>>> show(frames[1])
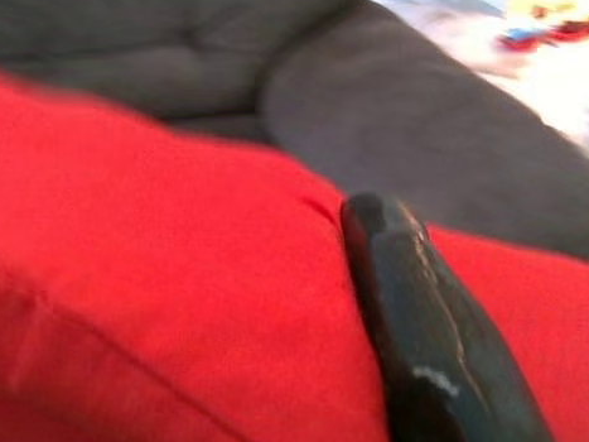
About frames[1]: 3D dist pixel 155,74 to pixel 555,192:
64.2 cm.
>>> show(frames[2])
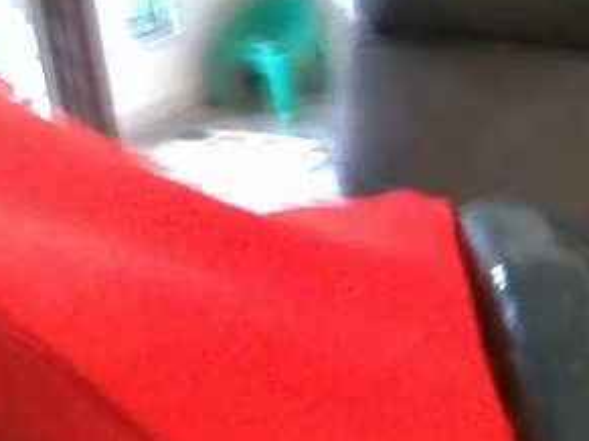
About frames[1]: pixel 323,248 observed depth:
7.2 cm.
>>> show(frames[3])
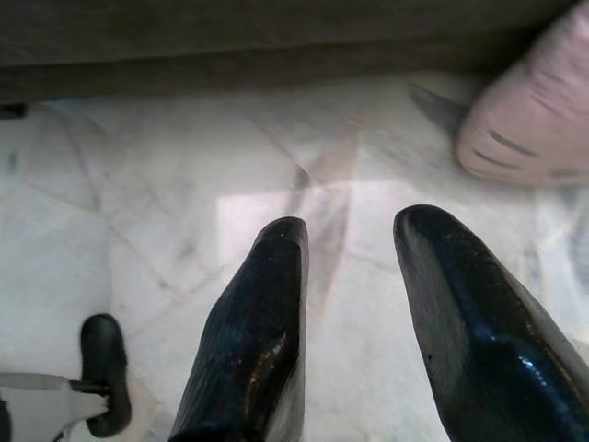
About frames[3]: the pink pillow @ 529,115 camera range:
47.0 cm.
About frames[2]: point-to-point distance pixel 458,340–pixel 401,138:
76.1 cm.
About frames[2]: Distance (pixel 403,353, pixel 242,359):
1.2 cm.
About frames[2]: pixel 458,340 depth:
6.2 cm.
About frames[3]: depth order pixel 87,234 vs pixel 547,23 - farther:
Pixel 87,234.
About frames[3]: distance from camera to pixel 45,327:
64.3 cm.
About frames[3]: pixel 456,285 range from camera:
6.4 cm.
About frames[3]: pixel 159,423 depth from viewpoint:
61.6 cm.
